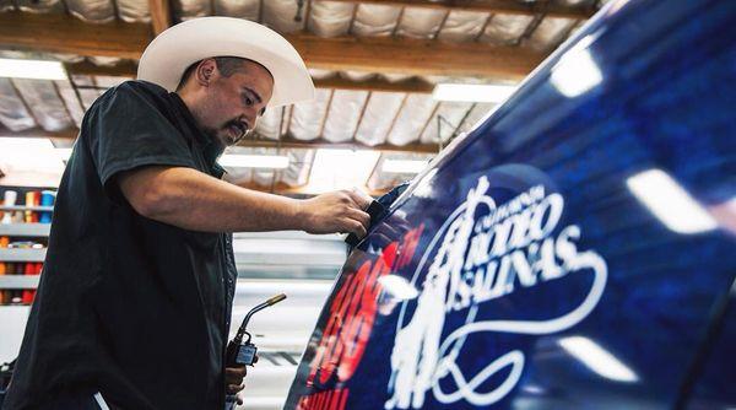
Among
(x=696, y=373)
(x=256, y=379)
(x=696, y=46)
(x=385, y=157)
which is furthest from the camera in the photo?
(x=385, y=157)

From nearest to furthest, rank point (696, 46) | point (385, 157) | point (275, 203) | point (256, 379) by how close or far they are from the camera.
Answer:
point (696, 46), point (275, 203), point (256, 379), point (385, 157)

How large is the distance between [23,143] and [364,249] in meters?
9.48

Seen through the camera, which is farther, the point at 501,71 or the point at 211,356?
the point at 501,71

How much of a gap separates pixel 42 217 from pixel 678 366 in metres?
7.66

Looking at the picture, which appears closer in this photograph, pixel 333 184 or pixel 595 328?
pixel 595 328

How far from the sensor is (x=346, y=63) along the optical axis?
251 inches

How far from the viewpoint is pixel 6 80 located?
7070mm

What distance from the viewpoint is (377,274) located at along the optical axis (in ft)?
3.40

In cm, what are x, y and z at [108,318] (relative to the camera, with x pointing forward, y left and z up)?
(123, 50, -22)

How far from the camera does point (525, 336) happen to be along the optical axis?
527mm

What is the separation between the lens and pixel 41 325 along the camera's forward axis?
3.96 ft

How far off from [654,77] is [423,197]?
1.62 feet

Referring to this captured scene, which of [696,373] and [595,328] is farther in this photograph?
[595,328]

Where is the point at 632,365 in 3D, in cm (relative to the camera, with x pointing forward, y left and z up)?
(41, -17, -11)

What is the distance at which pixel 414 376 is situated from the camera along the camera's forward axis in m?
0.69

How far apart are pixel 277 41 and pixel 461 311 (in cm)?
140

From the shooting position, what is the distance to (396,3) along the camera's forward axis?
5.75 m

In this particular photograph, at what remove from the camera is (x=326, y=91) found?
7.44 metres

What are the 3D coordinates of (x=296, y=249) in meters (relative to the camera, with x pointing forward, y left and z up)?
(5.12, 0.58, -0.36)

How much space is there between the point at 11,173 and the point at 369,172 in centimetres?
555

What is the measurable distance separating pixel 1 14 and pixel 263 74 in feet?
17.9

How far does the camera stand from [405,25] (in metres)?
6.37
